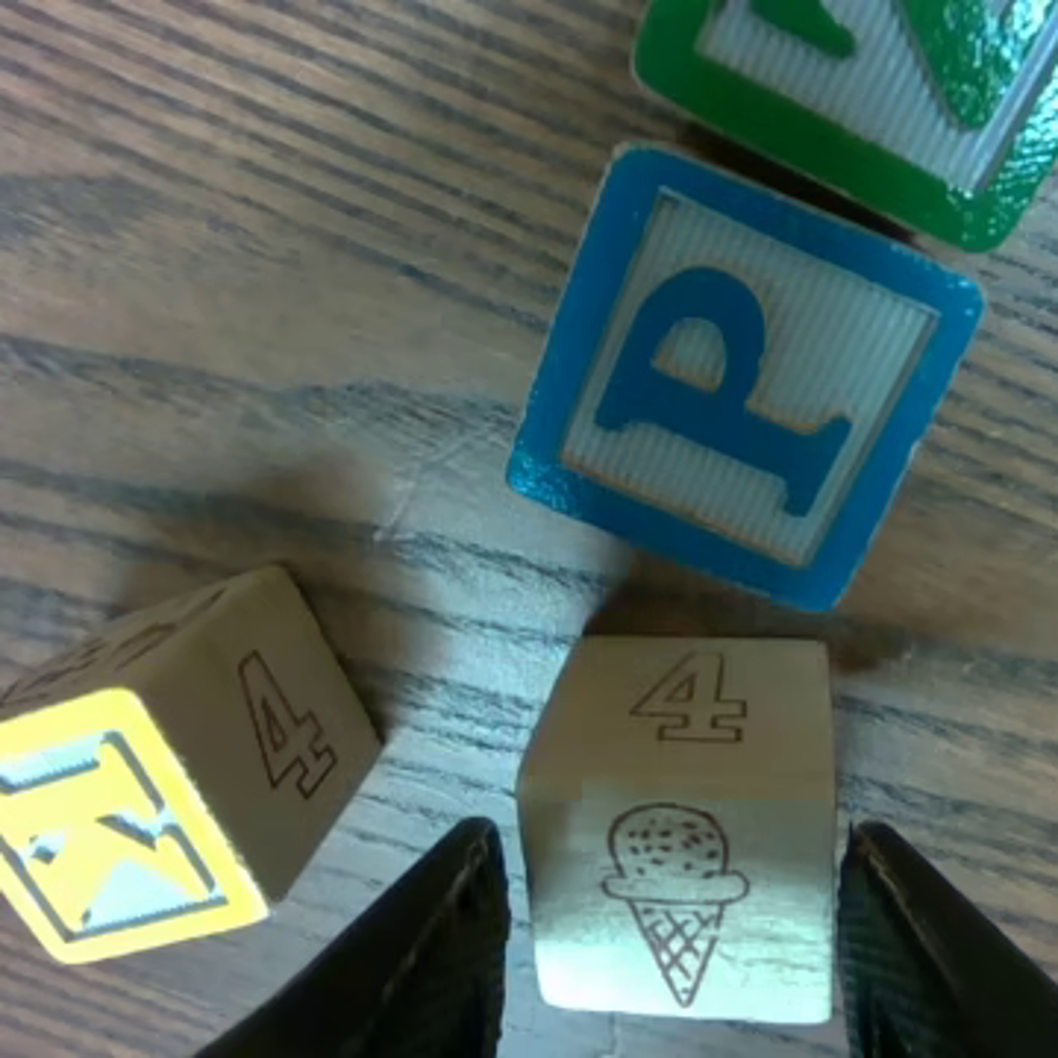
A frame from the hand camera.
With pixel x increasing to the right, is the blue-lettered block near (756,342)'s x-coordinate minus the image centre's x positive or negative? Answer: Positive
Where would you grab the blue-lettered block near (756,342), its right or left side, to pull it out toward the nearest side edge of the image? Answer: Right
